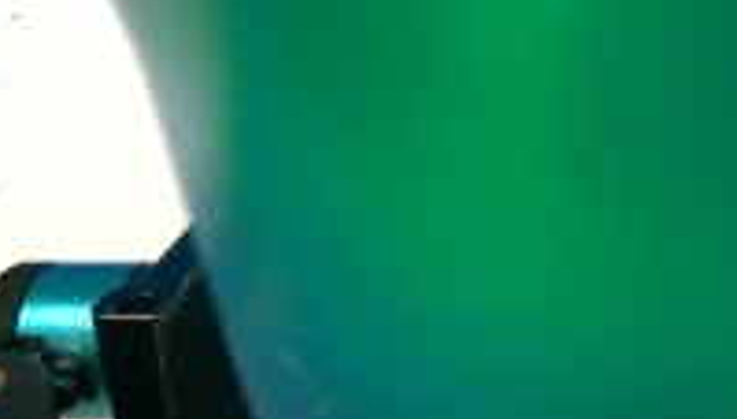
> Give me the range from the camera to the spot at 35,1.
(A) 0.13 m (B) 0.27 m
B
> Is the spot at 101,127 less than 0.17 m out from the lens?
(A) No (B) Yes
A
> Determine whether the spot at 72,216 is located at a distance greater than 0.35 m from the camera.
(A) Yes (B) No
B
